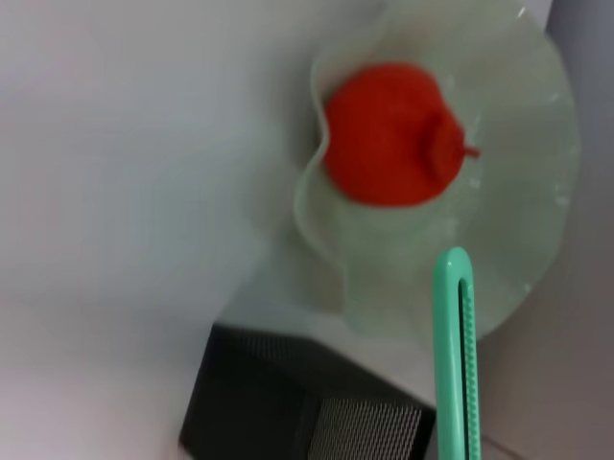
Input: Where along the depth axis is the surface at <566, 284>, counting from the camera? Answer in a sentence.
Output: The surface at <566, 284> has a depth from the camera of 40.8cm.
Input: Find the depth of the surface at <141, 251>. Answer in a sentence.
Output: Relative to the camera, the surface at <141, 251> sits at a depth of 29.7cm.
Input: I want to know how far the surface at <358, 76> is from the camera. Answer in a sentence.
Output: Seen from the camera, the surface at <358, 76> lies at a depth of 31.4cm.
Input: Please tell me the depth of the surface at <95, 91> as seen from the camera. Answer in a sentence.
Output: Looking through the camera, the surface at <95, 91> is about 27.4cm away.
